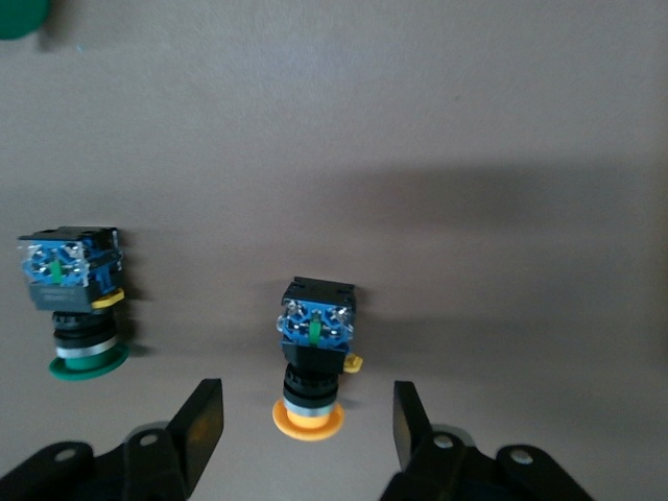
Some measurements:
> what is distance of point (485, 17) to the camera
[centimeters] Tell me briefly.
16.8 cm or so.
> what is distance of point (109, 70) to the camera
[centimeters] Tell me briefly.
18.9 cm or so.
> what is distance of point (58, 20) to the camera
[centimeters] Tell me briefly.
18.5 cm or so.
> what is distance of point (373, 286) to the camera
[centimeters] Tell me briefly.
21.0 cm or so.
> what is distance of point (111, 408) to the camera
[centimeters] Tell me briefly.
25.4 cm or so.
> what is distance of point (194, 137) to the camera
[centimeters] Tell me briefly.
19.5 cm or so.
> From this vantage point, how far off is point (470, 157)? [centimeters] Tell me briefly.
Roughly 18.4 cm.
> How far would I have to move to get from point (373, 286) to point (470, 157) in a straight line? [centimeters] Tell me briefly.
Approximately 7.9 cm.
